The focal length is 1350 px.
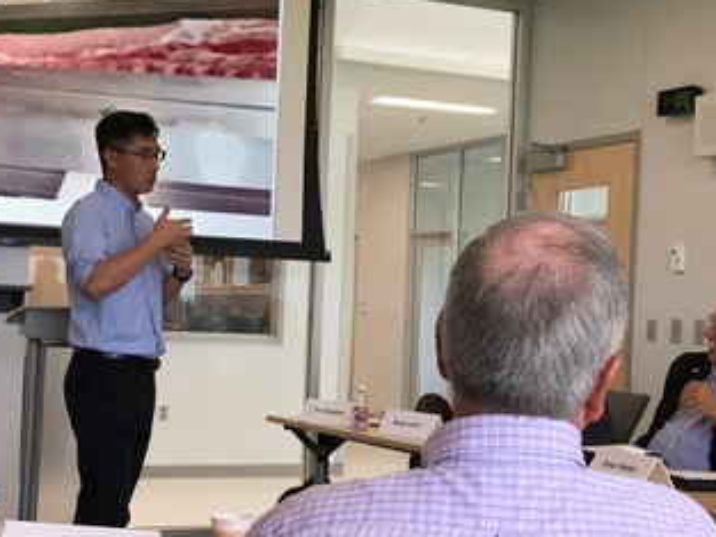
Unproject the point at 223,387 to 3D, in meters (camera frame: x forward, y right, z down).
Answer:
(7.46, -0.75, 0.66)

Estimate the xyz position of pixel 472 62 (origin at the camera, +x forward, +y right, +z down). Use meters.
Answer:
(8.71, 0.72, -1.31)

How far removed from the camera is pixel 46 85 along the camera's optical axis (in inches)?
258

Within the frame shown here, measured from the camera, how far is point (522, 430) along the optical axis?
131cm

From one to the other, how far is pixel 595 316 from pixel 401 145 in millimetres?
9201

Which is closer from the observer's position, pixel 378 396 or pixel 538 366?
pixel 538 366

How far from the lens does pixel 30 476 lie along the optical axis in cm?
549

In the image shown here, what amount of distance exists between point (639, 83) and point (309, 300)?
2146mm

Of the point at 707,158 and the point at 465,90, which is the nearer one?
the point at 707,158

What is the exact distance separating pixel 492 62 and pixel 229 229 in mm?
2451

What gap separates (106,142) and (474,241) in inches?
108

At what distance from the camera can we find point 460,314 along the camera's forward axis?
1452mm

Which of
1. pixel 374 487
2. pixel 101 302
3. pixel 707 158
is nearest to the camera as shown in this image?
pixel 374 487

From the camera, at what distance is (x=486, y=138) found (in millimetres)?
9439

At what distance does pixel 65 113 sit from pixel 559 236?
5.44m

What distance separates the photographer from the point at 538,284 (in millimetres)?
1417

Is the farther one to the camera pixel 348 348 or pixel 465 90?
pixel 465 90

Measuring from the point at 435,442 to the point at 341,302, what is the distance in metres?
6.36

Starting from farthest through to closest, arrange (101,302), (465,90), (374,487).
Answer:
1. (465,90)
2. (101,302)
3. (374,487)

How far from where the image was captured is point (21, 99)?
6508 mm

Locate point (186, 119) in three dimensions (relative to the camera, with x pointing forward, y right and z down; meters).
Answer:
(6.86, -0.87, -0.75)

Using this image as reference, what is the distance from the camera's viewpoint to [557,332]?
141cm

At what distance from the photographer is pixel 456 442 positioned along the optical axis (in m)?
1.34
